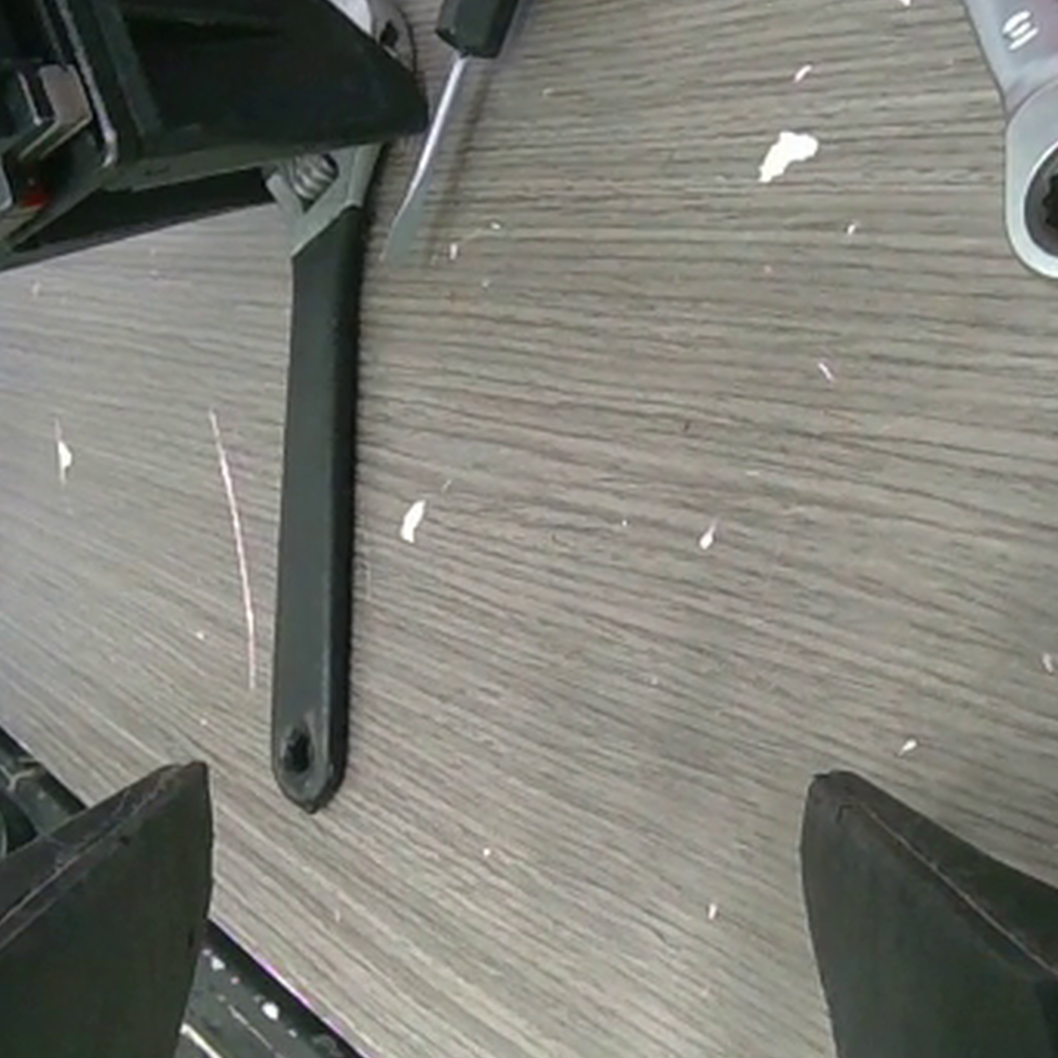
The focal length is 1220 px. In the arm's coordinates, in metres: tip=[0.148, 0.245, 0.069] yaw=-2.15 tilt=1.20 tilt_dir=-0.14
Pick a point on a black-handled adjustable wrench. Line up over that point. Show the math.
Black-handled adjustable wrench: pixel (322, 189)
Going straight down, the gripper lands at: (785, 798)
Error right in the picture ≈ -0.112 m
Error up in the picture ≈ 0.140 m
Picture right, in the arm's axes = (cos(yaw), sin(yaw)) = (cos(-2.15), sin(-2.15)) = (-0.547, -0.837)
Picture up, in the arm's axes = (-sin(yaw), cos(yaw)) = (0.837, -0.547)
Move = error right * picture right + error up * picture up = -0.112 * (-0.547, -0.837) + 0.140 * (0.837, -0.547) = (0.178, 0.017) m
New position = tip + move = (0.148, 0.245) + (0.178, 0.017) = (0.326, 0.262) m
Length of the move = sqrt(0.178^2 + 0.017^2) = 0.179 m
Lined up before the move (within 0.02 m)? 0.179 >= 0.02, so no
